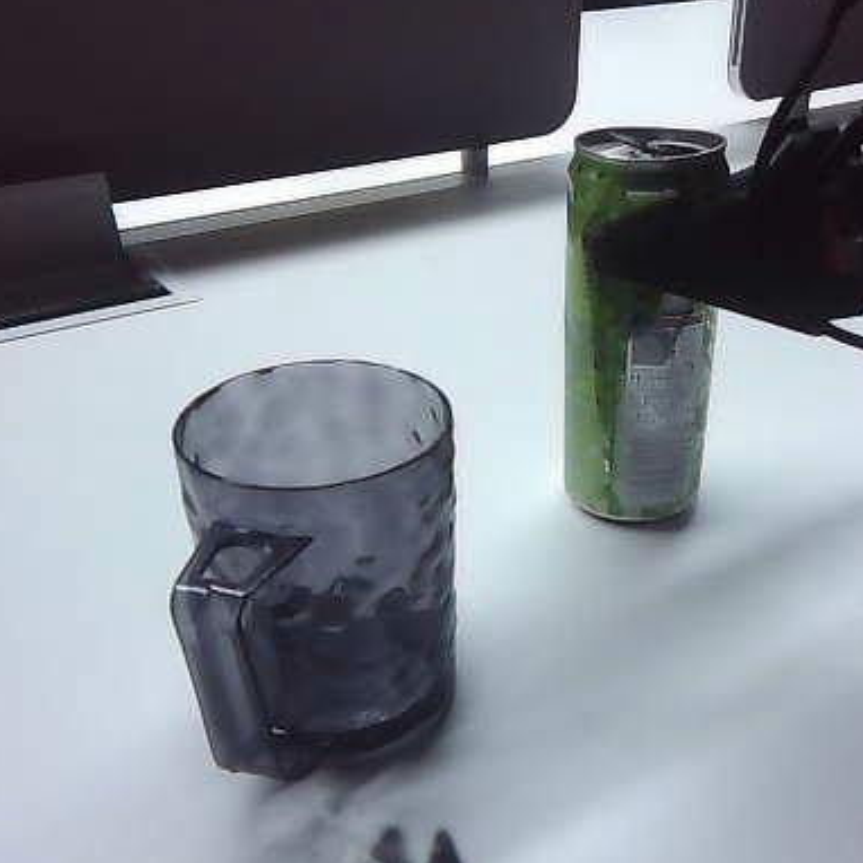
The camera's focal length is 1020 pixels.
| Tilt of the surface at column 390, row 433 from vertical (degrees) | 2° |
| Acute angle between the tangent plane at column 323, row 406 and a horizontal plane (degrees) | 88° |
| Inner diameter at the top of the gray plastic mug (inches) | 2.6 inches |
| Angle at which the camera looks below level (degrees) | 29° |
